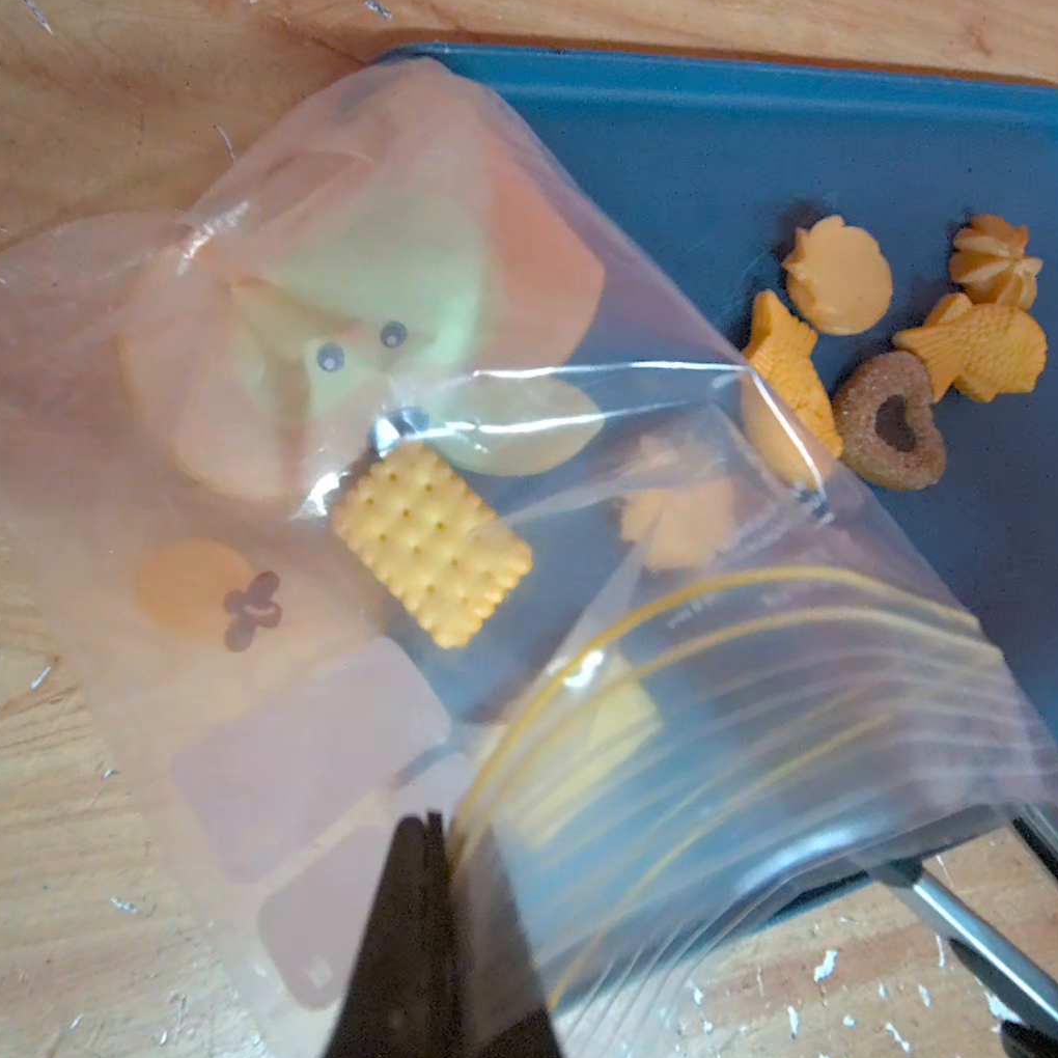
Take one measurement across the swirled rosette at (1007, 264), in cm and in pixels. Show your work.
Actual span ≈ 3.7 cm
Endpoints: (953, 254), (1040, 270)
Apparent span = √((1040 − 953)² + (270 − 254)²) = 88 px
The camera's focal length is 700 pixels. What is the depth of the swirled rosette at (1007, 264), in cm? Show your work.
Depth = focal length × actual span / apparent span = 700 × 3.7 / 88 = 29.4 cm
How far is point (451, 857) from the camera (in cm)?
8.4
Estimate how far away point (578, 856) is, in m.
0.083
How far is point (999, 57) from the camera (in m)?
0.325
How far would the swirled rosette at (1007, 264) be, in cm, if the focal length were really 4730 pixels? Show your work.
Depth = focal length × actual span / apparent span = 4730 × 3.7 / 88 = 198.9 cm
